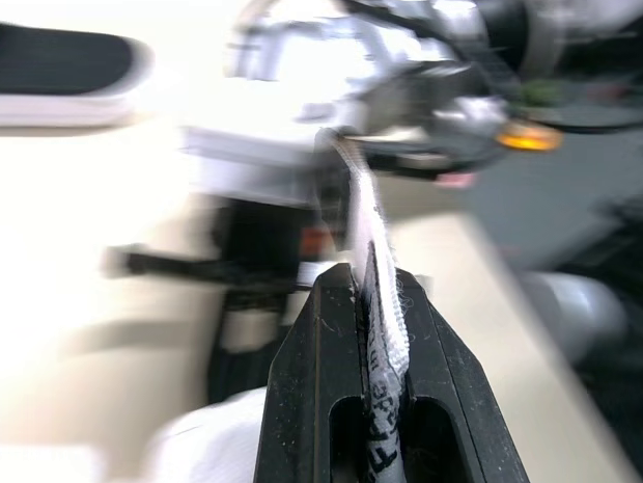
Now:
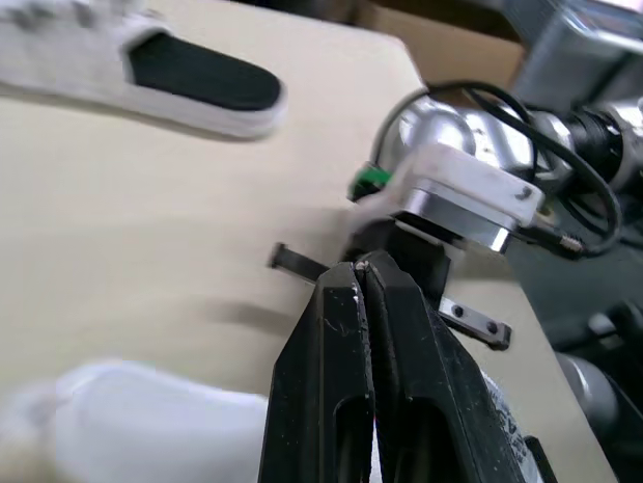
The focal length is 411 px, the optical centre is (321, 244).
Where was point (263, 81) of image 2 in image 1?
[117, 53]
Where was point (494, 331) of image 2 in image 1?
hidden
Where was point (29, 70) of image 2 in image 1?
out of view
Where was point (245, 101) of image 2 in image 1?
[93, 82]
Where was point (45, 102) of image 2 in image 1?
out of view
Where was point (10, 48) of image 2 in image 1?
out of view
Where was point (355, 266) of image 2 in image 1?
on the gripper
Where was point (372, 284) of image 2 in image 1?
on the gripper
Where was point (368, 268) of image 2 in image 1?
on the gripper
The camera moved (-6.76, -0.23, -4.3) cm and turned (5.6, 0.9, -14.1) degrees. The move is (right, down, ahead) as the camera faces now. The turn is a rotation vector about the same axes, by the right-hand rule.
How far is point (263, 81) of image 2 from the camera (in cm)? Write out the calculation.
Match in image 1: (117, 53)
Lens distortion: small
Without the rotation = (117, 53) rotated by (-5.6, -0.9, 14.1) degrees = (164, 56)
Shift in x = 164 − 263 = -99 px
Pixels from centre = 164 − 321 = -157 px
Depth = (focal length × move right − pixels from centre × move ahead) ÷ shift = (411 × (-6.76) − (-157) × (-4.3)) ÷ (-99) = (-2778.36 − 675.1) ÷ (-99) = -3453.46 ÷ (-99) = 34.9 cm
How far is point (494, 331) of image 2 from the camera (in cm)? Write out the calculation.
Match in image 1: hidden, so can't triangulate
Estimated depth ≈ 19.6 cm
